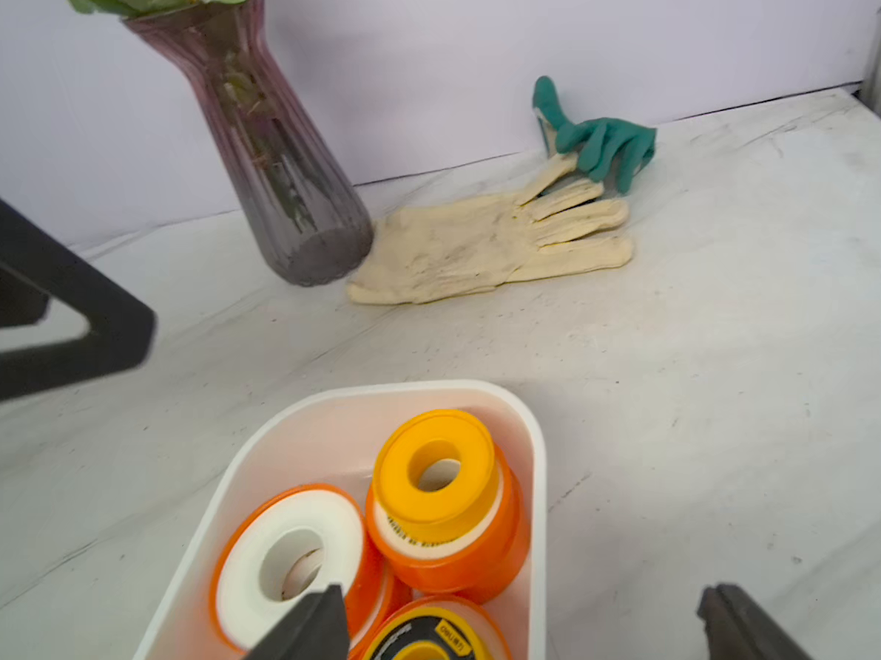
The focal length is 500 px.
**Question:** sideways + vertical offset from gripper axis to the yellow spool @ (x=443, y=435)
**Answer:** left 1.4 in / down 2.5 in

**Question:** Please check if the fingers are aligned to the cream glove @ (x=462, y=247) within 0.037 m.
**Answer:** no

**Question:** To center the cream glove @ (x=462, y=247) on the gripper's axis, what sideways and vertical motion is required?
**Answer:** left 2.0 in / down 2.0 in

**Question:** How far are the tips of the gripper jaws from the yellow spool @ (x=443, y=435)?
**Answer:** 5.9 in

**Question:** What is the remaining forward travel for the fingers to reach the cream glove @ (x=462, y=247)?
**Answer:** 14.7 in

